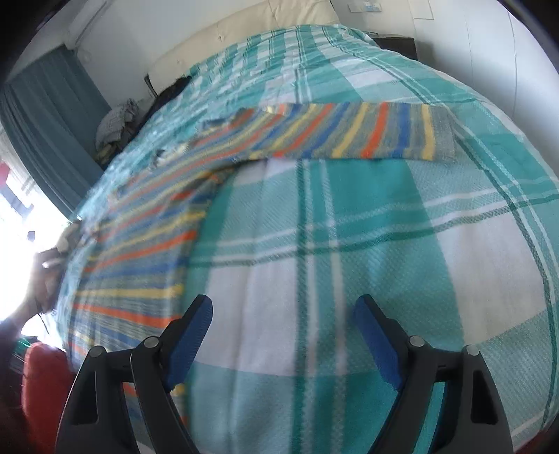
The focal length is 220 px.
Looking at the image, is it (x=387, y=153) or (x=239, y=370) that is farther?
(x=387, y=153)

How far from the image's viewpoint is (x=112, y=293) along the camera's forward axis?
8.12 inches

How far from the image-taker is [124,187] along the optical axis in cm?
45.0

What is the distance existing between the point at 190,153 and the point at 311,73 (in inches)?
12.54

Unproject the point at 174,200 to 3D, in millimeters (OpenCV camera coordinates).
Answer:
(-141, -51, 252)

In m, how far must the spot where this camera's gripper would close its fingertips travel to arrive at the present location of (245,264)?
0.046

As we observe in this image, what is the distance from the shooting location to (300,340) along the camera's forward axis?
11.3 centimetres

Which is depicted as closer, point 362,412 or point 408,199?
point 362,412

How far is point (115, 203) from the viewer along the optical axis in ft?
1.347

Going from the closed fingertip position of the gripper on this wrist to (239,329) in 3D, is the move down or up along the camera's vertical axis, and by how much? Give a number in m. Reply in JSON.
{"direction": "down", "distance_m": 0.023}

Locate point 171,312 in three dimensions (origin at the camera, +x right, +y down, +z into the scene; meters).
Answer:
(-0.093, 0.061, 0.156)

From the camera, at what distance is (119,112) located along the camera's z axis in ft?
4.647

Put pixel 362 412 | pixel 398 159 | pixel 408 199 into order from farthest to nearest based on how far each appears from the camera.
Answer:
1. pixel 398 159
2. pixel 408 199
3. pixel 362 412

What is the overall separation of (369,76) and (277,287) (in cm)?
35.9

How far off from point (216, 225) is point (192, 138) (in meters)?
0.290

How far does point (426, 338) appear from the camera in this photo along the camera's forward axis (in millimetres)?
85

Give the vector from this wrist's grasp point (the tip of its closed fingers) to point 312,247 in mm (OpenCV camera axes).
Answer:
(20, -31, 16)

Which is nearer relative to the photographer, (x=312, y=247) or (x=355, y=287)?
(x=355, y=287)

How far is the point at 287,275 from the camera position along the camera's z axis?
0.462 ft

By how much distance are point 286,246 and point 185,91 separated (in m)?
1.585

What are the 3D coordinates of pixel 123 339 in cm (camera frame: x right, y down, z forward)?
(-16.6, 10.5, 16.0)

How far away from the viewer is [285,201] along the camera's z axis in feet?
0.594

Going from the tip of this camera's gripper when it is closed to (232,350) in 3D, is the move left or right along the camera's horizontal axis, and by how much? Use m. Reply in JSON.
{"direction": "left", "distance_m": 0.034}

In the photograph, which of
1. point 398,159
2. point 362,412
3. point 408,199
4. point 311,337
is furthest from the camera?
point 398,159

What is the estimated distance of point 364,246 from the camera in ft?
0.426

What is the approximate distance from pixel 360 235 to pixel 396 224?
2.6cm

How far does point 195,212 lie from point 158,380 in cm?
18.9
